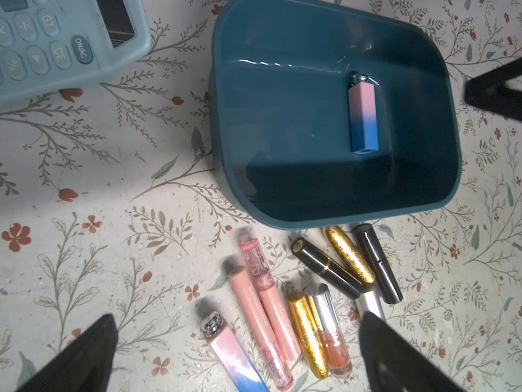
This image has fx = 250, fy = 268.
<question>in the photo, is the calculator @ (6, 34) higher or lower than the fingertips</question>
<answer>higher</answer>
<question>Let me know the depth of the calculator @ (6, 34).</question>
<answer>6.3 inches</answer>
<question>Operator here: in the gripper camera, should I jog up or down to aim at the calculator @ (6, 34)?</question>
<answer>up</answer>
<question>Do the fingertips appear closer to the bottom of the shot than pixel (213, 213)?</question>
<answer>yes</answer>
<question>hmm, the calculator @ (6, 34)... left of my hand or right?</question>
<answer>left</answer>
